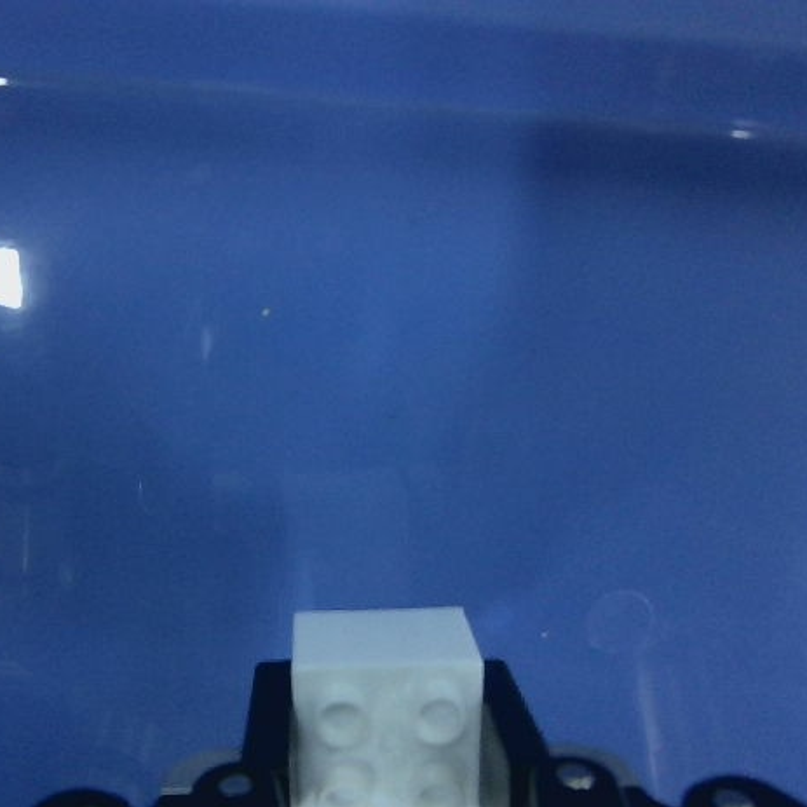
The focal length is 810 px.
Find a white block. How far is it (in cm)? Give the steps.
Pixel: (387, 680)
Endpoints: (297, 718), (480, 718)
Size in pixels = 480 - 297 = 183 px
Physical size ≈ 2.9 cm
Depth = focal length × physical size / size in pixels = 810 × 2.9 / 183 = 12.8 cm
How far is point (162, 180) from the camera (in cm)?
15.6
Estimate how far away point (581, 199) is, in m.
0.162
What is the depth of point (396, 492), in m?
0.176
